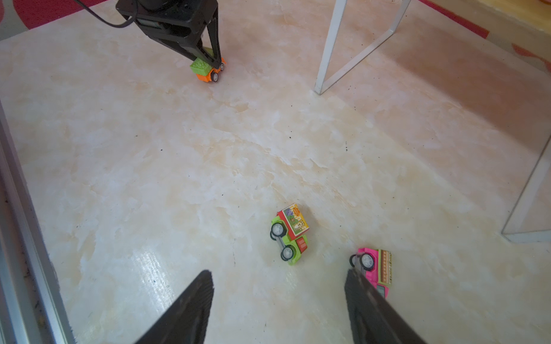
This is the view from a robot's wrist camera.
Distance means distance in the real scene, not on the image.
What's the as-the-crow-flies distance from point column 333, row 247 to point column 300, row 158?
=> Approx. 10.9 centimetres.
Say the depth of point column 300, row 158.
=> Approx. 26.6 centimetres.
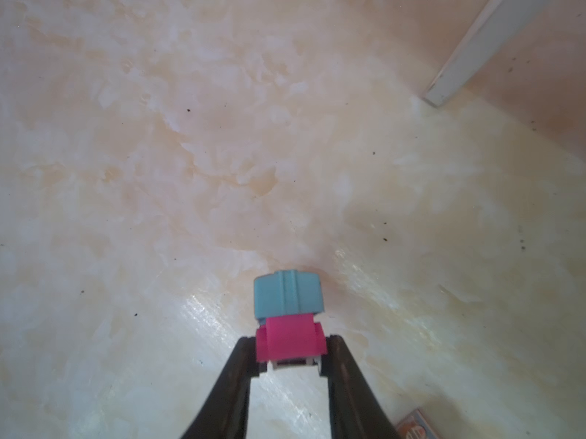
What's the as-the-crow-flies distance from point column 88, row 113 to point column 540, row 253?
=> Approx. 31.6 centimetres.
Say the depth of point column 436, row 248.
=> Approx. 15.3 centimetres.
